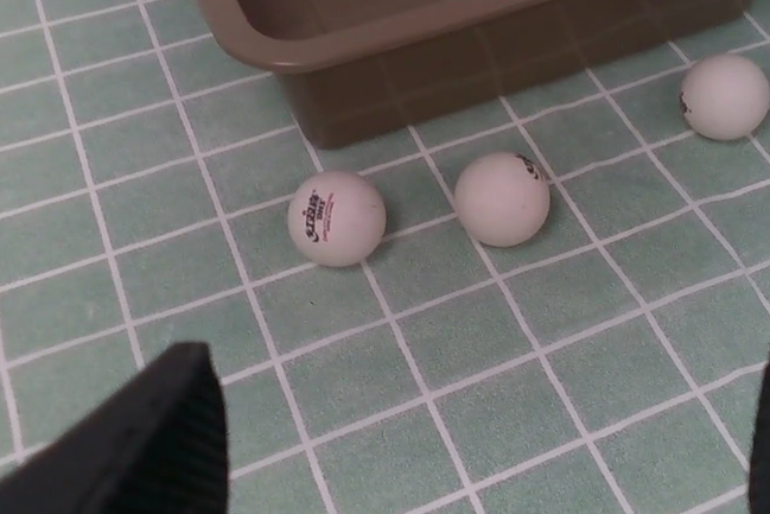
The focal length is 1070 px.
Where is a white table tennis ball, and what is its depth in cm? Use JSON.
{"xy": [338, 217], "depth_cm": 41.9}
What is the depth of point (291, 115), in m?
0.505
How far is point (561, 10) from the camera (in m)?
0.462
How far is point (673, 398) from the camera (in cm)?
40.7
